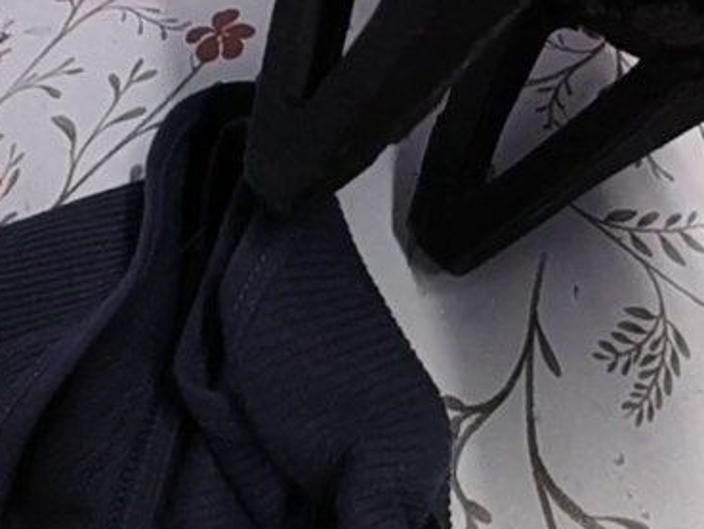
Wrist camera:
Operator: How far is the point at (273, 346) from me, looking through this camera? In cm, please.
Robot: 9.5 cm.
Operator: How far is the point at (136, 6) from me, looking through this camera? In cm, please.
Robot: 16.4 cm.
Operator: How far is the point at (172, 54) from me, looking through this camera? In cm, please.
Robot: 15.6 cm.
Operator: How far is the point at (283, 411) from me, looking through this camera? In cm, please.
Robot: 9.3 cm.
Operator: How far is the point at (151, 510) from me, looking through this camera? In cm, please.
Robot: 9.6 cm.
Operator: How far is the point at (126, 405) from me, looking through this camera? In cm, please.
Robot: 10.1 cm.
